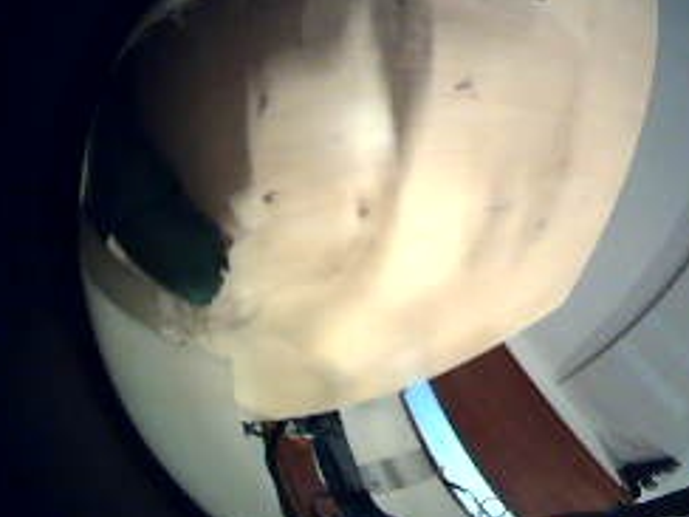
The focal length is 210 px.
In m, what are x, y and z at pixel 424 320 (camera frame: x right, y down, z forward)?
(0.053, 0.046, 0.145)

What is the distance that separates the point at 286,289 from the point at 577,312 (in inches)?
44.45

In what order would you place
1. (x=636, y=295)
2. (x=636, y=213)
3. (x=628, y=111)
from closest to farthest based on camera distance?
(x=628, y=111) < (x=636, y=213) < (x=636, y=295)

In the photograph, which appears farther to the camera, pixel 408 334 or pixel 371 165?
pixel 408 334

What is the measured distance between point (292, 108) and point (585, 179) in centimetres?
18.0

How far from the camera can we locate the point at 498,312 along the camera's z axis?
162 mm

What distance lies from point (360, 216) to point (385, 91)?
0.05m

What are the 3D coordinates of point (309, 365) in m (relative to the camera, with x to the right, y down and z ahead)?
(-0.032, 0.079, 0.166)

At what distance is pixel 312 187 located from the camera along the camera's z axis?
0.264ft

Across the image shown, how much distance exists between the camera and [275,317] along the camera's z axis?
12.6 cm

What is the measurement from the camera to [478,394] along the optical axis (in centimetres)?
108.2

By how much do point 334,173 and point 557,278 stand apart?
0.24m

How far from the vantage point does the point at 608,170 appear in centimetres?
6.4

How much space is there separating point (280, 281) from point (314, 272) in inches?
0.68

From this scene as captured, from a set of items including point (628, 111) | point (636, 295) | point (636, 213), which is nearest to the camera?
point (628, 111)

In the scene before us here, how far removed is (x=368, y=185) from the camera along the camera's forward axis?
0.261 feet

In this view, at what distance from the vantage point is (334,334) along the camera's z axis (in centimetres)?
14.2

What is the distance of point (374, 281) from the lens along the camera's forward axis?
113 millimetres

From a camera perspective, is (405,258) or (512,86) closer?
(512,86)

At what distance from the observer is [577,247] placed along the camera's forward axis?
4.73 inches

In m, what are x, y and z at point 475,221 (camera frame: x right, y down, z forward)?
(0.065, -0.018, 0.092)

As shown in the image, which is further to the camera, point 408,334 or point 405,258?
point 408,334

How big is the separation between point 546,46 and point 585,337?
3.893ft
